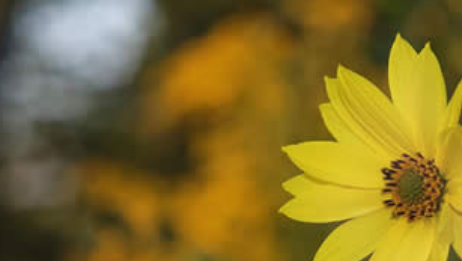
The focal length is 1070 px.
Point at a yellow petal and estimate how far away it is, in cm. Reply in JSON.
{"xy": [417, 92], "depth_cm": 24.9}
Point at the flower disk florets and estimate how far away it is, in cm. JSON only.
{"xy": [413, 186], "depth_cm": 24.6}
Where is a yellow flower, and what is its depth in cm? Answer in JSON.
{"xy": [398, 184], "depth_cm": 24.8}
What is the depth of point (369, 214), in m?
0.259
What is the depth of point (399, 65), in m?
0.249
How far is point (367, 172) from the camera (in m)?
0.256
